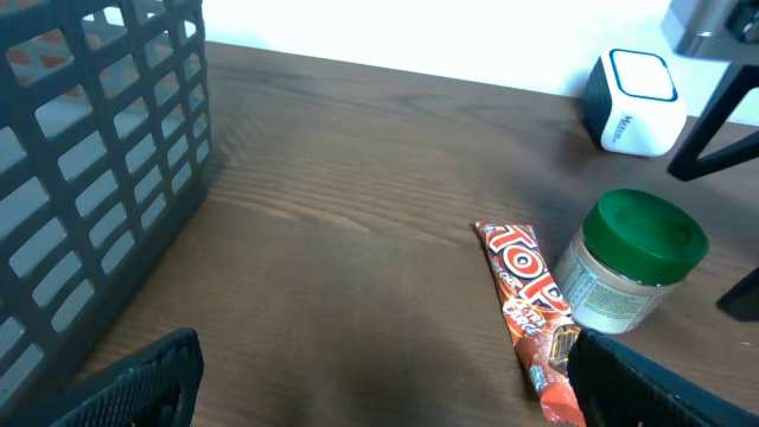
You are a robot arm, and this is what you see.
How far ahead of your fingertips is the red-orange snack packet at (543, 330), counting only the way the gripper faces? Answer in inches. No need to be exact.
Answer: approx. 5 inches
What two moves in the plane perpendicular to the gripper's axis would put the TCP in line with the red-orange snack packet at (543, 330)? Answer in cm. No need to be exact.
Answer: right: 10 centimetres; down: 10 centimetres
